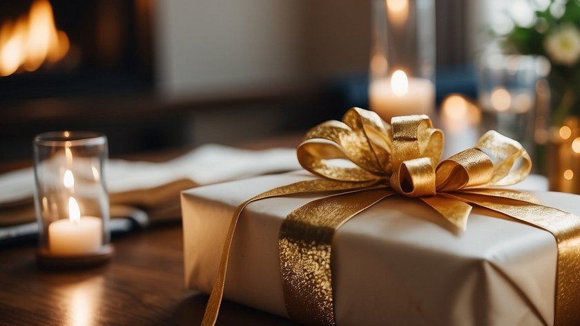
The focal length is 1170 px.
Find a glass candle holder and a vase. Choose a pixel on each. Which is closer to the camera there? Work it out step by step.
Glass candle holder: pixel (71, 198), depth ≈ 98.7 cm
Vase: pixel (574, 117), depth ≈ 132.4 cm
Depths: 98.7 < 132.4
Closer to the camera: glass candle holder
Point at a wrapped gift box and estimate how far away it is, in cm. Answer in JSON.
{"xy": [420, 269], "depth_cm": 77.9}
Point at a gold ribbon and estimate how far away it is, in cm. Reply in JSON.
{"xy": [387, 175], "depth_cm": 90.1}
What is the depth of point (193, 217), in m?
0.90
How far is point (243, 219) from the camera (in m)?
0.86
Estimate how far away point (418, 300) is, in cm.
78.1
